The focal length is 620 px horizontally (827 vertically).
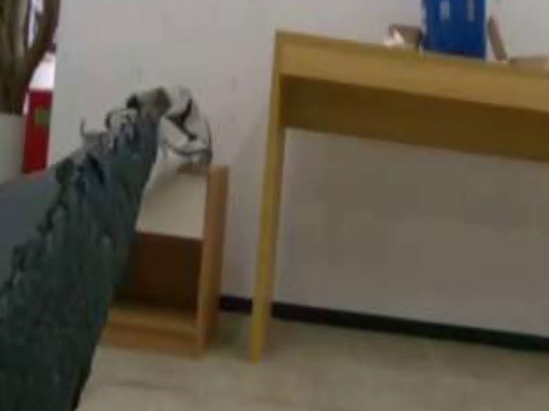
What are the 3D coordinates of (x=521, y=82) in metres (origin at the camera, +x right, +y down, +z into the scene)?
(0.780, -0.289, 1.838)

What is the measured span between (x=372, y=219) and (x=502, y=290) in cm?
53.7

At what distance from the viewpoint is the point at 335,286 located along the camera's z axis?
2370 millimetres

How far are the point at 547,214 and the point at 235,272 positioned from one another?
3.956 ft

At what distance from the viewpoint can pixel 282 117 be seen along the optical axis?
2.043 meters

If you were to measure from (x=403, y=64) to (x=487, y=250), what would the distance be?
28.93 inches

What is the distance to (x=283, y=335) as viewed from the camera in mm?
2213

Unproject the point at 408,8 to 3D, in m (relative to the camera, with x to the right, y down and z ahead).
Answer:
(0.514, -0.568, 2.277)

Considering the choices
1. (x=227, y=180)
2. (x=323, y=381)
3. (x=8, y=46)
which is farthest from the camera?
(x=8, y=46)

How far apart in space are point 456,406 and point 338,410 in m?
0.349

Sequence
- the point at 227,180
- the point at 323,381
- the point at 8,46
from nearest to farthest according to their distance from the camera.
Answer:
1. the point at 323,381
2. the point at 227,180
3. the point at 8,46

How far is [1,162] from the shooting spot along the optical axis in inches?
104.73

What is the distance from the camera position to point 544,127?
212.0cm

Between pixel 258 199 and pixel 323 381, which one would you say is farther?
pixel 258 199

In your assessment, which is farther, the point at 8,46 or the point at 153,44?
the point at 8,46

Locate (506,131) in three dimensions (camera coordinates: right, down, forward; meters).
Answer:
(0.847, -0.200, 2.143)

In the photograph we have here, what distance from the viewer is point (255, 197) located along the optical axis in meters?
2.383

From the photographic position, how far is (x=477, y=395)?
1820mm

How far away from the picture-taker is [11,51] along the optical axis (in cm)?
287.5

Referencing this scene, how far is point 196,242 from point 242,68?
1.866ft

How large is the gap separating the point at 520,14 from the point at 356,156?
756mm

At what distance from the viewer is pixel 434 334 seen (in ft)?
7.610

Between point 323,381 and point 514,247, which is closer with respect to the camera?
point 323,381
